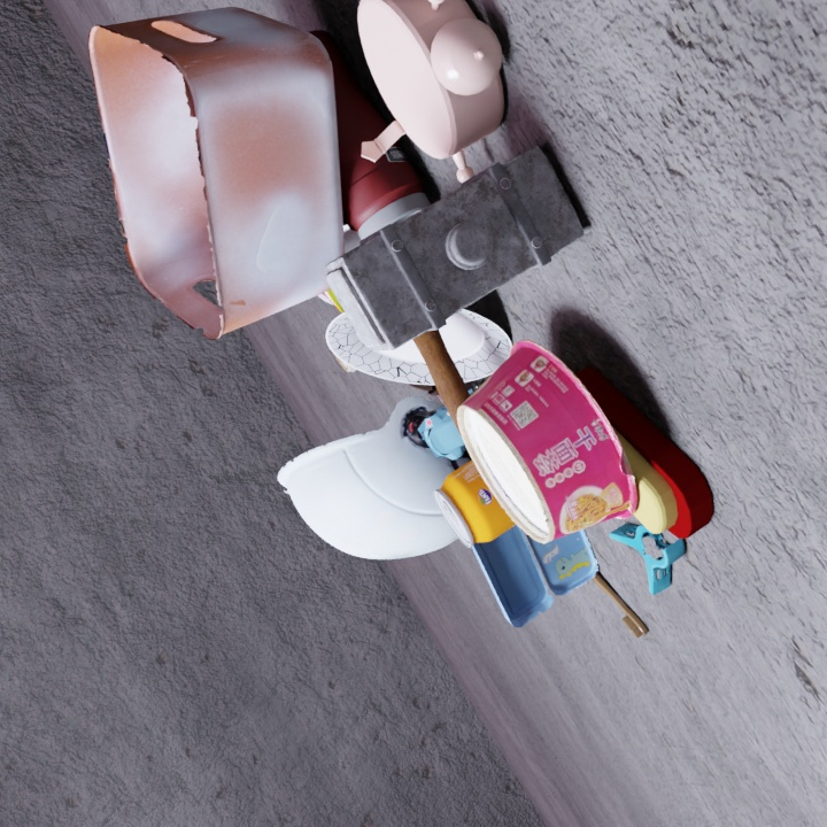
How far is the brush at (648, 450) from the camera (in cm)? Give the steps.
Edges: (593, 367), (693, 535)
Real span parallel to the image plane ≈ 16.5 cm
Span in the image = √((693 − 593)² + (535 − 367)²) = 196 px
Focal length ≈ 1050 px
Distance = focal length × real span ÷ span in the image = 1050 × 16.5 ÷ 196 = 88.4 cm
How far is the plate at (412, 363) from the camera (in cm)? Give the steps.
Edges: (330, 352), (513, 345)
Real span parallel to the image plane ≈ 18.6 cm
Span in the image = √((513 − 330)² + (352 − 345)²) = 183 px
Distance = focal length × real span ÷ span in the image = 1050 × 18.6 ÷ 183 = 106.7 cm
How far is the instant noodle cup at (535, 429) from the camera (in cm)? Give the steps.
Edges: (516, 343), (630, 516)
Real span parallel to the image plane ≈ 17.5 cm
Span in the image = √((630 − 516)² + (516 − 343)²) = 207 px
Distance = focal length × real span ÷ span in the image = 1050 × 17.5 ÷ 207 = 88.8 cm
